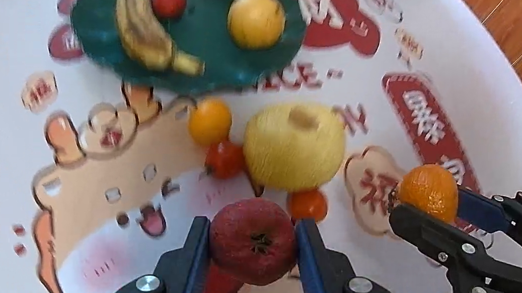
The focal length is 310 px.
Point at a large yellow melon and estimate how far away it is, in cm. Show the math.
Position in the image: (294, 146)
Opposite edges: (243, 151), (346, 144)
Size in pixels = sqrt((346 - 243)**2 + (151 - 144)**2) = 103 px
Real size ~ 7.0 cm
Depth = focal length * real size / size in pixels = 310 * 7.0 / 103 = 21.1 cm
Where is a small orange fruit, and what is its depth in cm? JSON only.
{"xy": [209, 121], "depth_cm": 22.3}
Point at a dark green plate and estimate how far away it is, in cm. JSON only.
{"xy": [201, 44], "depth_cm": 28.0}
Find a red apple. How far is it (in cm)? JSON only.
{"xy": [253, 241], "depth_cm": 10.5}
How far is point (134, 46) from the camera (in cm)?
23.2
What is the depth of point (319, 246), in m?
0.097
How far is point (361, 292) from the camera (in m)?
0.074
